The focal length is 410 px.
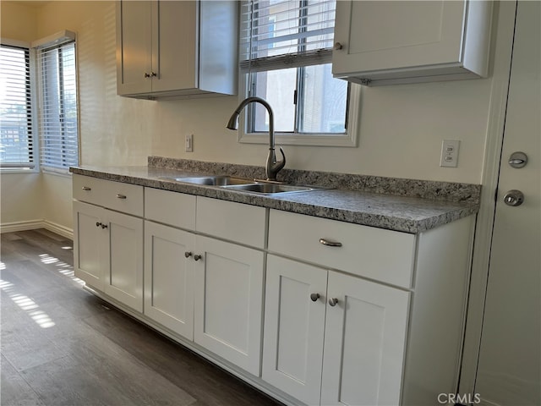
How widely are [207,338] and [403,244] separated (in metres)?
1.07

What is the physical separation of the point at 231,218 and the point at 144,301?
877 mm

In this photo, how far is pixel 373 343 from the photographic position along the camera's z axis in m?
1.31

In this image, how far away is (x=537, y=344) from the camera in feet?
5.09

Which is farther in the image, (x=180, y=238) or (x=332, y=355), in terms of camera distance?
(x=180, y=238)

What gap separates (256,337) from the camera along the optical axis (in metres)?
1.64

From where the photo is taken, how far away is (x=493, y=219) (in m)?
1.60

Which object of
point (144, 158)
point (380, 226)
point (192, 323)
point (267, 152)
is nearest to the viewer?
point (380, 226)

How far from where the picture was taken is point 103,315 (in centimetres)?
248

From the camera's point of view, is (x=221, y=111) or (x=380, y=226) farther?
(x=221, y=111)

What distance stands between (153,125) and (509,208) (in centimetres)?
246

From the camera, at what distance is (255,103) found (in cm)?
245

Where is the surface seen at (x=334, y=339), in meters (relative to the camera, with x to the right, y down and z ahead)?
(0.22, 0.47, 1.40)

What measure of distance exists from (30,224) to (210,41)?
3.61 m

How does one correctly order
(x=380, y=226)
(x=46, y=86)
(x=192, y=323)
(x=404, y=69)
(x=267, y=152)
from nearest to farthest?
(x=380, y=226) < (x=404, y=69) < (x=192, y=323) < (x=267, y=152) < (x=46, y=86)

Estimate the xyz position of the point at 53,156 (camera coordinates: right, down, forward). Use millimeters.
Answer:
(-2380, -515, 4473)

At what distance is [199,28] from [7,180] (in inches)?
136

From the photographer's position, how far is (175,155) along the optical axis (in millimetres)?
2949

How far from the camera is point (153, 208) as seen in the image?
208 cm

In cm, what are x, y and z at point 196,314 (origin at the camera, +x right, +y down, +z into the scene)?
(-35, 52, 190)

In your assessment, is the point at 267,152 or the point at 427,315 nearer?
the point at 427,315

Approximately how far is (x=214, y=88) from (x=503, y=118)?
4.92 feet

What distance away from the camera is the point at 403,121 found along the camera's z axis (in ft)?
5.89
